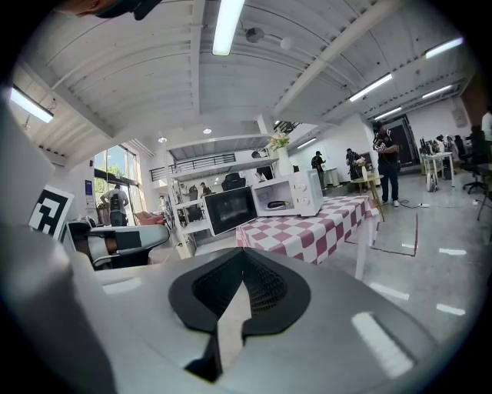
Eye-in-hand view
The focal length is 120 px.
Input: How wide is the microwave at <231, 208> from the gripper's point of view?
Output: Approximately 24.2 cm
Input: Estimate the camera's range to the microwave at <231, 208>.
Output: Approximately 74.2 cm
